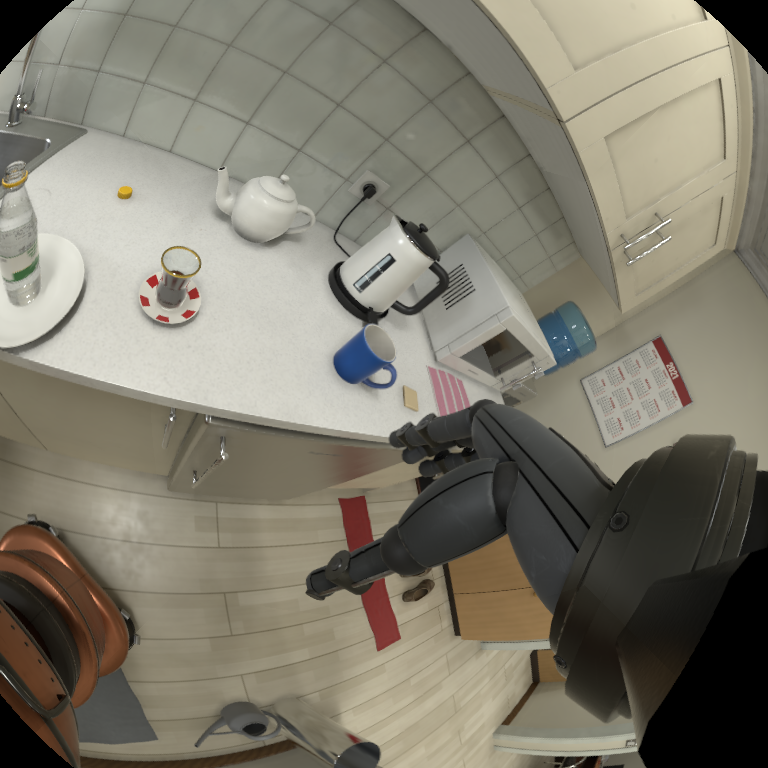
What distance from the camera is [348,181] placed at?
2.166 feet

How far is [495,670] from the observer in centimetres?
151.7

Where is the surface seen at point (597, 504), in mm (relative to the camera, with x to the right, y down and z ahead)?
(46, 26, 49)

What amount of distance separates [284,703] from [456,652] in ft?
4.222

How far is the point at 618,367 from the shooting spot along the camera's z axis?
4.839ft

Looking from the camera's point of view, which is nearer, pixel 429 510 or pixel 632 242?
pixel 429 510

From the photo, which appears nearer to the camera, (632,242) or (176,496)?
(632,242)

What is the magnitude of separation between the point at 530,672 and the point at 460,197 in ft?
12.789

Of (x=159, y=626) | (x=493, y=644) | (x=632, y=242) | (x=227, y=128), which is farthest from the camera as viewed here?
(x=493, y=644)

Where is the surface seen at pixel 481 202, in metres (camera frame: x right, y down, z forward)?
(0.298, -0.554, 0.759)

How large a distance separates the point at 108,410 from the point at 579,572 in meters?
0.635

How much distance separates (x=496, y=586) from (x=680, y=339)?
6.195 ft

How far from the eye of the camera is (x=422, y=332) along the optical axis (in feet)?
2.893

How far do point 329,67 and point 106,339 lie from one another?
678mm

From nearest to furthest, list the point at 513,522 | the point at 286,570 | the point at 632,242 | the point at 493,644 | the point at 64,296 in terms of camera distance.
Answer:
the point at 513,522 < the point at 64,296 < the point at 632,242 < the point at 286,570 < the point at 493,644

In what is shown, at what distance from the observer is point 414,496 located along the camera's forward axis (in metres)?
1.868

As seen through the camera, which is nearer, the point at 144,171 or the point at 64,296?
the point at 64,296

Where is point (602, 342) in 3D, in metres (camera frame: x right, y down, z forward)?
(1.445, -0.275, 1.587)

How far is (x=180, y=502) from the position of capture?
0.913 metres

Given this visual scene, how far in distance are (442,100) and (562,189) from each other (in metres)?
0.396

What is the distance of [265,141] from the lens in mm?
506

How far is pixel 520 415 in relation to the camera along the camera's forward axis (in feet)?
0.309

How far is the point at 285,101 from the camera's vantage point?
0.426 m
